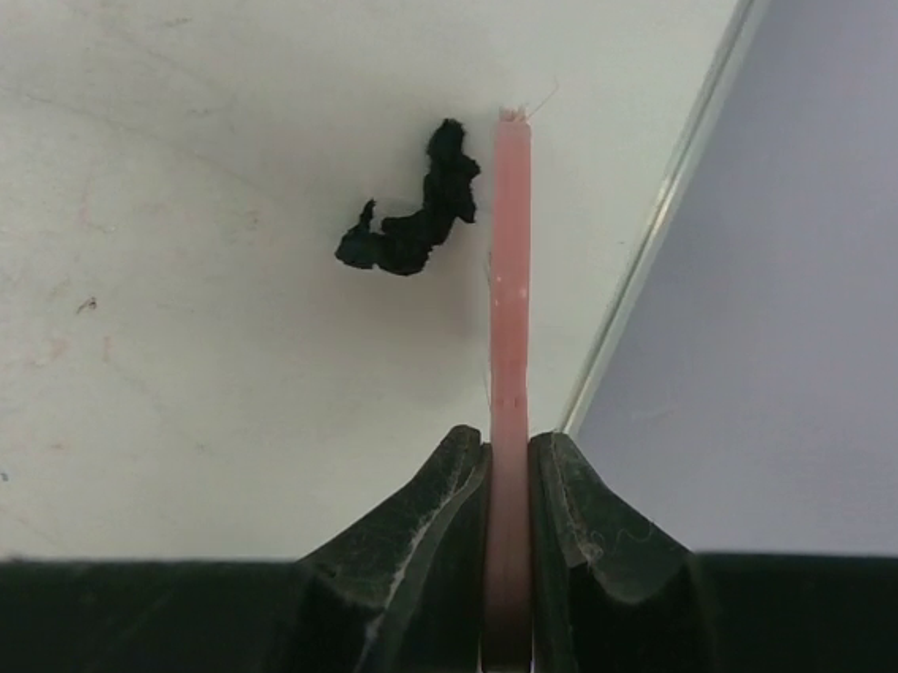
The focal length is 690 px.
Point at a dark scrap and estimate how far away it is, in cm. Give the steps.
Location: (393, 249)
Opposite edges: (367, 268), (470, 159)
Size in pixels = sqrt((470 - 367)**2 + (268 - 159)**2) = 150 px
True size ~ 5.7 cm
Depth = focal length * true size / size in pixels = 690 * 5.7 / 150 = 26.2 cm
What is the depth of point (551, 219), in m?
0.31
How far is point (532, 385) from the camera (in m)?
0.34
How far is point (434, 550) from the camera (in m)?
0.08
